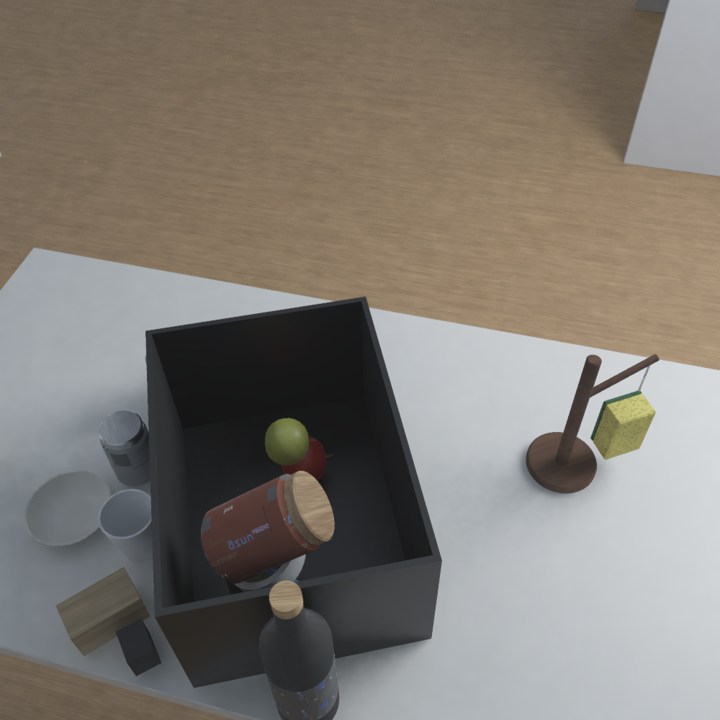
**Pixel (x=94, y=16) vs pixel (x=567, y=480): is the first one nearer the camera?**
nope

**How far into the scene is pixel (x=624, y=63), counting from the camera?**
338.7 cm

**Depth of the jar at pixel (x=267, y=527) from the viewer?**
83.7 cm

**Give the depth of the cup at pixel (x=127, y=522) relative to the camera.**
107.7 cm

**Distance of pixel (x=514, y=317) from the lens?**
243.7 cm

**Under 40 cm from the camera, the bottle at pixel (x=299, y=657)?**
nope

